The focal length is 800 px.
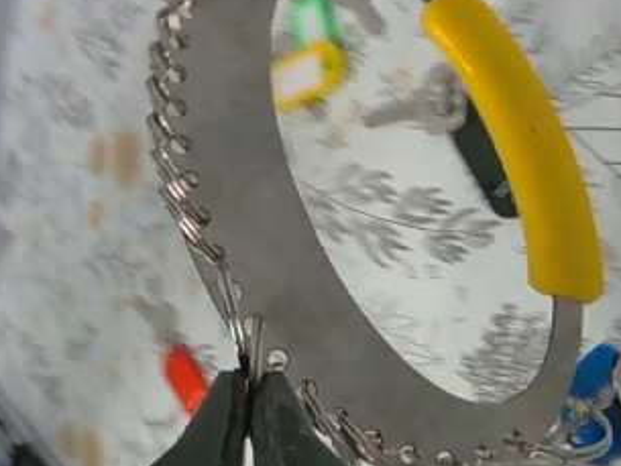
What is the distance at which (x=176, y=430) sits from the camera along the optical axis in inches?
17.06

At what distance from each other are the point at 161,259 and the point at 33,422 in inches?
9.44

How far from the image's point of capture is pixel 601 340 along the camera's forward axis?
242mm

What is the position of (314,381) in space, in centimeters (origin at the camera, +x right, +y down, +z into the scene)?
(0.1, 2.9, 15.3)

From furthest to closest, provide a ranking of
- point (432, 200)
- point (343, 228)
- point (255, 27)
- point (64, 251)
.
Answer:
point (64, 251)
point (343, 228)
point (432, 200)
point (255, 27)

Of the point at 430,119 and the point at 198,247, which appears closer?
the point at 198,247

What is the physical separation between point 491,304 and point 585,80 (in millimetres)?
77

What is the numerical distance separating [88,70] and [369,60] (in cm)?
27.6

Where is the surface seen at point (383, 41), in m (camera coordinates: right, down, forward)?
(0.028, -0.074, 0.319)

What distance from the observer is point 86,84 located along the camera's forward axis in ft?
1.766

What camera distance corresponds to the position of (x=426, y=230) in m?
0.299

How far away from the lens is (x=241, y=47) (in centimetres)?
17.8

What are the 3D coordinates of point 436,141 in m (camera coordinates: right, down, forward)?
(0.045, -0.033, 0.296)

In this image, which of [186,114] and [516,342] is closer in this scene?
[186,114]

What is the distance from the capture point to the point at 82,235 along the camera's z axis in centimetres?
53.6

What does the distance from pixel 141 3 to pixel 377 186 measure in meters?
0.234

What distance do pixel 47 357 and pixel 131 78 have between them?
22.8 cm

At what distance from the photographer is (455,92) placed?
0.950ft

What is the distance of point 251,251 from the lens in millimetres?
159

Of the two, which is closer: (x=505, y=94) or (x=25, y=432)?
(x=505, y=94)

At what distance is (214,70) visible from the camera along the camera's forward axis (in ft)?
0.565

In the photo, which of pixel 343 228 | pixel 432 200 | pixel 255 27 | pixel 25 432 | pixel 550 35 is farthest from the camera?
pixel 25 432
